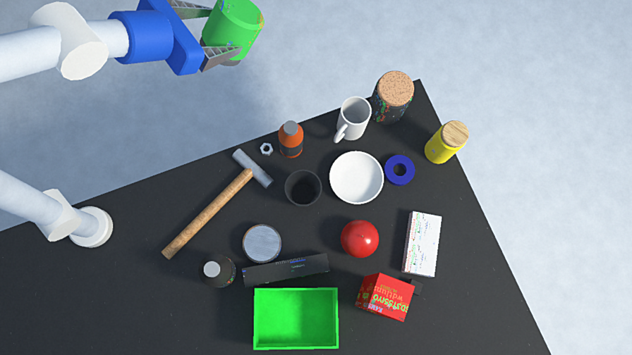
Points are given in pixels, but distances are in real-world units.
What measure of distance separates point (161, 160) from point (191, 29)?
0.568 metres

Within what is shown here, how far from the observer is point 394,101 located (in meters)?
1.074

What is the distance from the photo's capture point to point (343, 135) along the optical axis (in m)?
1.159

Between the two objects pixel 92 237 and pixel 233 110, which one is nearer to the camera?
pixel 92 237

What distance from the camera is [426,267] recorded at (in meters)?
1.091

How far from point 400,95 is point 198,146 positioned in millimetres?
1066

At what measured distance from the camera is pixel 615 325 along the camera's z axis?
184.1 centimetres

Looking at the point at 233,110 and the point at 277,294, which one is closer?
the point at 277,294

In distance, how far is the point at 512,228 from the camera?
1.908 meters

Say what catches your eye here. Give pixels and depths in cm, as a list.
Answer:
- mug (353, 114): 119.5 cm
- cup (302, 187): 115.2 cm
- box (421, 244): 110.2 cm

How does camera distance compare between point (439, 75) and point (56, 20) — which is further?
point (439, 75)

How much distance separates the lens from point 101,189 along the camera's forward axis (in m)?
1.873

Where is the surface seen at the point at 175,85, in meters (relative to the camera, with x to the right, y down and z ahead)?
(-0.559, -0.367, 1.981)

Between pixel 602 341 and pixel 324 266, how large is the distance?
1342 millimetres

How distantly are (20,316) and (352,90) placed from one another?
1.388 m

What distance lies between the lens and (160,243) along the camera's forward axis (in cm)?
111.2

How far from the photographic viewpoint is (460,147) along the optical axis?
1065mm

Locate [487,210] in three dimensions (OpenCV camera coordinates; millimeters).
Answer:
(661, 127, 1920)
